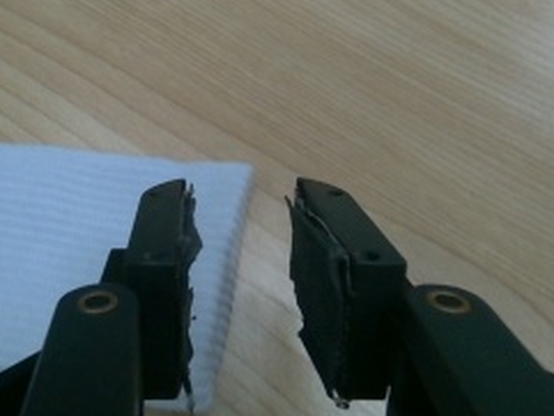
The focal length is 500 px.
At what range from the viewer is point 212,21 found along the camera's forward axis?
0.19 metres

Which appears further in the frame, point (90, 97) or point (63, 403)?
point (90, 97)

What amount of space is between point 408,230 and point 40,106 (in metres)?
0.13

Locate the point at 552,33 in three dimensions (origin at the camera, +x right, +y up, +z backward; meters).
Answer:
(0.096, 0.062, -0.190)

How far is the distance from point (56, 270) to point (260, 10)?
0.12 meters

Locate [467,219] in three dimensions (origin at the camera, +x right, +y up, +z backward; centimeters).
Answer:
(5.5, -0.3, -15.6)

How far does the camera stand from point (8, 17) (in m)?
0.18

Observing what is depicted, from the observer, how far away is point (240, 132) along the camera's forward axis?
165 millimetres

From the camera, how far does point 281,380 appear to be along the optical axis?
5.20 inches

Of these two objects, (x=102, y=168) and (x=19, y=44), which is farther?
(x=19, y=44)

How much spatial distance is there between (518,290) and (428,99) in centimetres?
6.6

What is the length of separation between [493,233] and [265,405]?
0.267ft

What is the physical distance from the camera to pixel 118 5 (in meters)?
0.19

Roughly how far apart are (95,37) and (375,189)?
11.8cm

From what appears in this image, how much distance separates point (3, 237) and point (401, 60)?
14.6 centimetres

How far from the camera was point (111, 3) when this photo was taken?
0.623ft

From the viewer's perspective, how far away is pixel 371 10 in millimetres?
192

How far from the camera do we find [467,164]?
0.539 ft

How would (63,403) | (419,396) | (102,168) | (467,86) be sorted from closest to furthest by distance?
1. (63,403)
2. (419,396)
3. (102,168)
4. (467,86)

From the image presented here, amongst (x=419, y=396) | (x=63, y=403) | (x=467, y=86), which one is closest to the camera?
(x=63, y=403)

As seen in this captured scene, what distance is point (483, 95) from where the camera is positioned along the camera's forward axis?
0.18 metres

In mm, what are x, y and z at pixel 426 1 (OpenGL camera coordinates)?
(55, 78, -196)

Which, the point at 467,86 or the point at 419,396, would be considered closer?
the point at 419,396
